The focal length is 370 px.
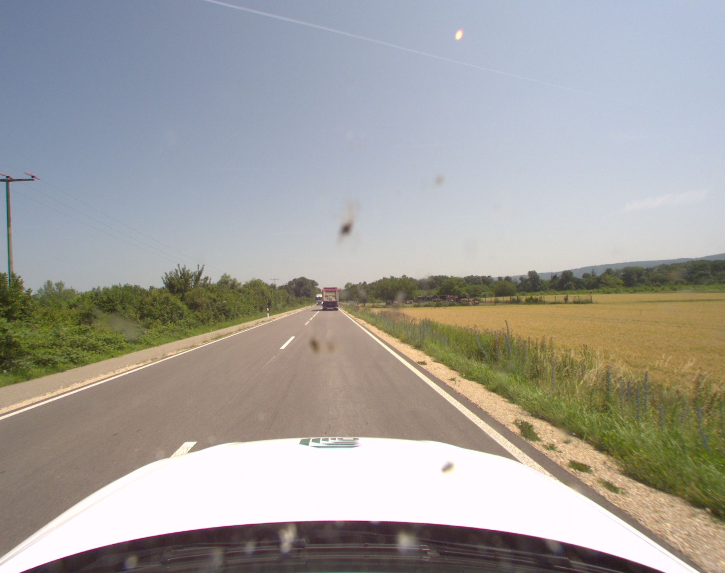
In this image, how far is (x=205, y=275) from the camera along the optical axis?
38305 mm

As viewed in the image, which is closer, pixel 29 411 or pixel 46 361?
pixel 29 411

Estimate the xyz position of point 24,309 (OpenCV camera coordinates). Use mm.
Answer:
(-23543, 1577, 22908)

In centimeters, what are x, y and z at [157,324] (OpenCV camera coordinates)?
(-1224, 224, 2039)

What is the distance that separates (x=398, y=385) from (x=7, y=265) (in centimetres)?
3161

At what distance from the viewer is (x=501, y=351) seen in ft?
30.5

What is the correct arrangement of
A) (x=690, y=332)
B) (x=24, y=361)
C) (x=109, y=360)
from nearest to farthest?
1. (x=24, y=361)
2. (x=109, y=360)
3. (x=690, y=332)

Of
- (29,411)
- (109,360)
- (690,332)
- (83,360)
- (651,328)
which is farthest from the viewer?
(651,328)

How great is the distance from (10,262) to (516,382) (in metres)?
33.2

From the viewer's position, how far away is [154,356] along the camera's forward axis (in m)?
12.4

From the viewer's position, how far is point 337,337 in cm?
1521

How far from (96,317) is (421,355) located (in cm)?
2698

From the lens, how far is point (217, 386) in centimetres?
648

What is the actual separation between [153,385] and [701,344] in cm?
1752

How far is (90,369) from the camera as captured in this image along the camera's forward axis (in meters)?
10.4

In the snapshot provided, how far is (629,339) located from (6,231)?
3770 cm

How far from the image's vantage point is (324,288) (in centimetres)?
6486

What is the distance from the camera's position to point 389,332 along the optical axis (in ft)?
58.3

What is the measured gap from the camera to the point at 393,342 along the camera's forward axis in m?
13.9

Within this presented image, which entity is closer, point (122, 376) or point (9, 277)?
point (122, 376)

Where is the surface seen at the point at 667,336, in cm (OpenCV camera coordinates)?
(1250, 209, 1661)

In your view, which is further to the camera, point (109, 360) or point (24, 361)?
point (109, 360)

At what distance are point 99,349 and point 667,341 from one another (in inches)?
858
